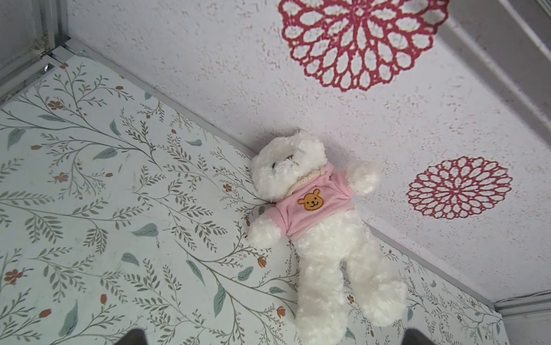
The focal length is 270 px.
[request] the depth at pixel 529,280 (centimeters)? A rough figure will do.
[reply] Around 62 cm.
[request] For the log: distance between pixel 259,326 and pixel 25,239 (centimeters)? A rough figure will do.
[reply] Around 29 cm.
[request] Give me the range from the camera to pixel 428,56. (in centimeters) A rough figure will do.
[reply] Around 37 cm.
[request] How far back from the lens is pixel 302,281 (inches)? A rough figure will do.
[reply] Around 15 in.
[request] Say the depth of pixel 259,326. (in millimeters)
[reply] Around 362 mm.
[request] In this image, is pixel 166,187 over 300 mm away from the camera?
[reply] Yes.
